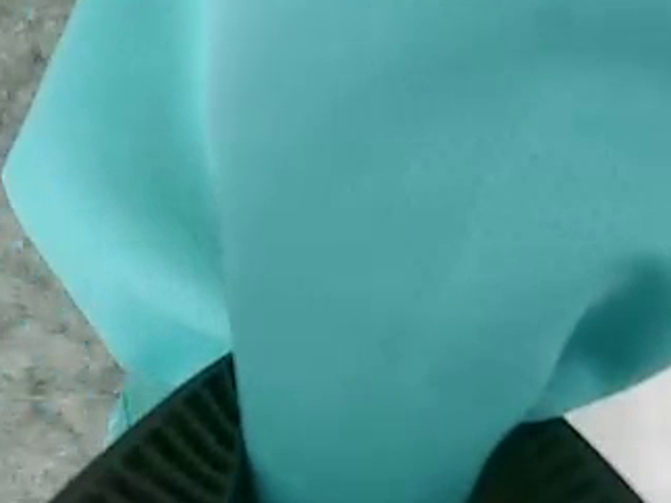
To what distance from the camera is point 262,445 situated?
0.11 meters

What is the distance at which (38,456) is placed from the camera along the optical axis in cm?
24.6

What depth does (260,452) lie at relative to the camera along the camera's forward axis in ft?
0.38

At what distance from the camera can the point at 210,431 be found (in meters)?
0.11

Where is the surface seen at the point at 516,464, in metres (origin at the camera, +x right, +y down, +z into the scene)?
(0.020, 0.024, 0.105)

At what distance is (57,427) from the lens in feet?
0.80

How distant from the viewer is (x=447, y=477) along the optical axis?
0.11 meters

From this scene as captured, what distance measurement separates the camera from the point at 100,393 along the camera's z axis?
239mm

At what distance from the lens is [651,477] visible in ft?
0.71

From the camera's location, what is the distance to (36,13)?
0.21m
